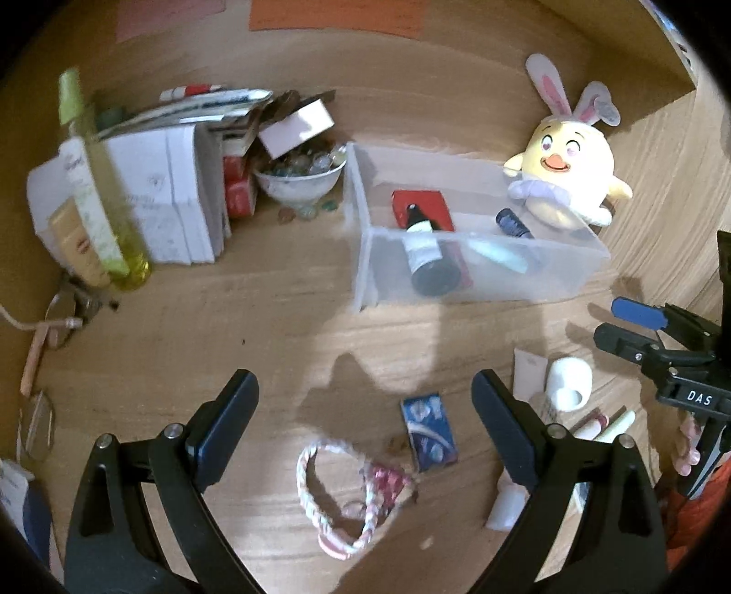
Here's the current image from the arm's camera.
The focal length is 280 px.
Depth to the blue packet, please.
155 millimeters
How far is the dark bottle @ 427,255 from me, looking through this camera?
185 millimeters
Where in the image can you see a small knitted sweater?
I can't answer that: there isn't a small knitted sweater in the photo.
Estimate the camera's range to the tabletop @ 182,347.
180 millimeters
